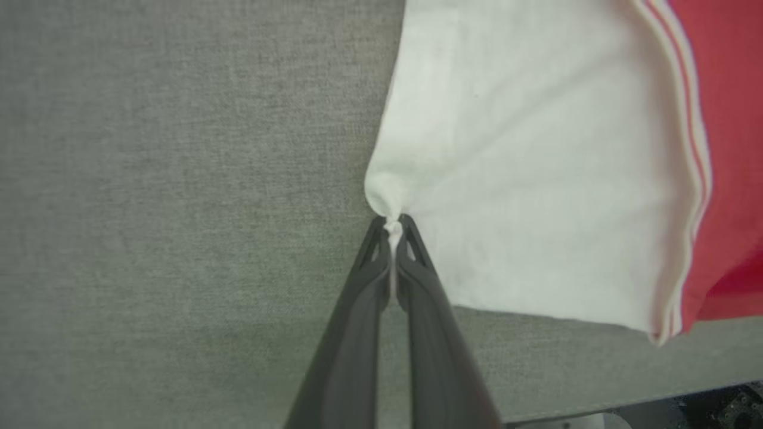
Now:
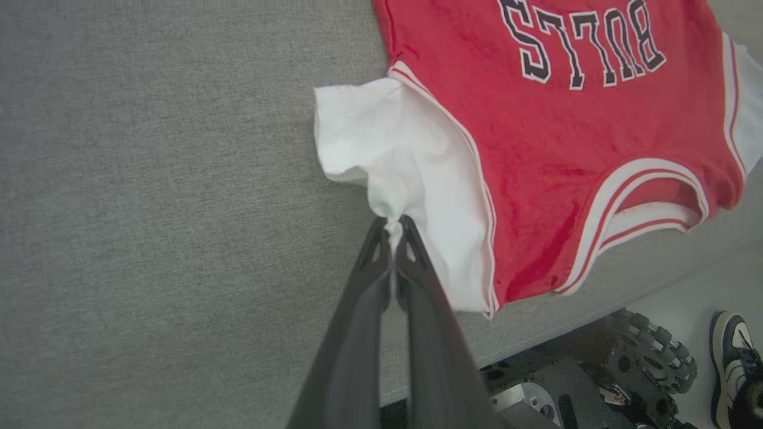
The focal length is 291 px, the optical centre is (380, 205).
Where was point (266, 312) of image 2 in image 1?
[338, 284]
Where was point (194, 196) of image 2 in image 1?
[261, 98]
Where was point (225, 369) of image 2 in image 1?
[273, 347]
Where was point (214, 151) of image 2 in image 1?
[295, 33]
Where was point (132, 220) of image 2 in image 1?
[177, 122]
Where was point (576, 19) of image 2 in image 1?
out of view
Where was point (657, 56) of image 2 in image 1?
out of view
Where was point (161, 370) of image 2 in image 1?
[195, 330]
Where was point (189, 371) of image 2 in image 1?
[229, 340]
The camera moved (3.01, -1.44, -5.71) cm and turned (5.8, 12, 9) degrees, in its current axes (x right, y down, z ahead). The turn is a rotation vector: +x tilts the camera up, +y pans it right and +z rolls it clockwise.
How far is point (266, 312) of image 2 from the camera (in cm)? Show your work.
In image 1: (338, 284)
Lens distortion: small
Corrected for the turn = (338, 284) rotated by (-5.8, -12, -9) degrees = (287, 333)
Disparity in x = 287 - 266 = 21 px
Pixels from centre = 287 - 380 = -93 px
Depth = (focal length * move right - pixels from centre * move ahead) / disparity = (291 * 3.01 - (-93) * (-5.71)) / 21 = (875.91 - 531.03) / 21 = 344.88 / 21 = 16.4 cm
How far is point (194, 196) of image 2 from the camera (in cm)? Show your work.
In image 1: (261, 98)
Lens distortion: small
Corrected for the turn = (261, 98) rotated by (-5.8, -12, -9) degrees = (172, 146)
Disparity in y = 146 - 196 = -50 px
Pixels from centre = 146 - 205 = -59 px
Depth = (focal length * move down - pixels from centre * move ahead) / disparity = (291 * (-1.44) - (-59) * (-5.71)) / (-50) = (-419.04 - 336.89) / (-50) = -755.93 / (-50) = 15.1 cm
